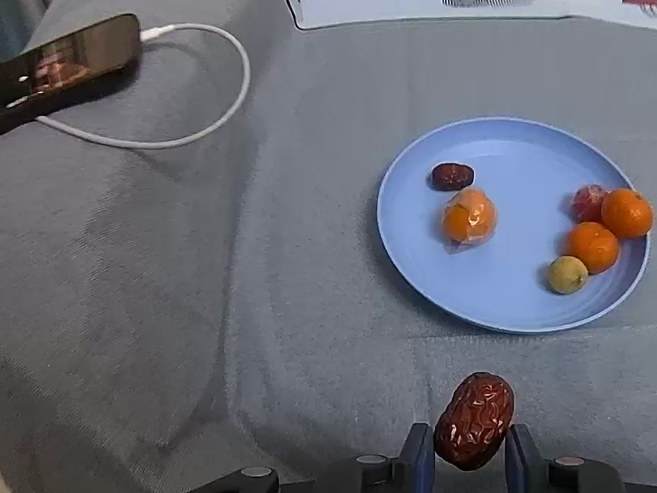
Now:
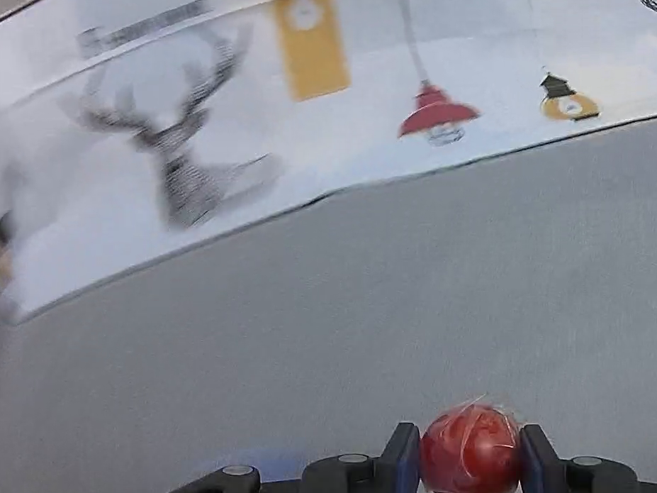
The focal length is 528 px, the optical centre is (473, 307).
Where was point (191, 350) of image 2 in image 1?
[466, 69]
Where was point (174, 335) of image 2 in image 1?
[452, 59]
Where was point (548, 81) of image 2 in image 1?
out of view
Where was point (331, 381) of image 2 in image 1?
[569, 108]
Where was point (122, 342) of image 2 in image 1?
[405, 55]
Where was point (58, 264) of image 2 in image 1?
[343, 4]
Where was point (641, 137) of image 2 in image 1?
out of view
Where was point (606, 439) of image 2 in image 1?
out of view
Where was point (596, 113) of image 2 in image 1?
out of view
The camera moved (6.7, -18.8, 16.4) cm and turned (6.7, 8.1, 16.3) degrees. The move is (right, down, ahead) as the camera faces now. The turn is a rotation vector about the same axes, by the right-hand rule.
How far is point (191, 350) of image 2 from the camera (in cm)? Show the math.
Match in image 1: (466, 69)
Lens distortion: too large to triangulate
Estimated depth ≈ 33.6 cm
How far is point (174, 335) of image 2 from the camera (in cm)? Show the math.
Match in image 1: (452, 59)
Lens distortion: too large to triangulate
Estimated depth ≈ 34.3 cm
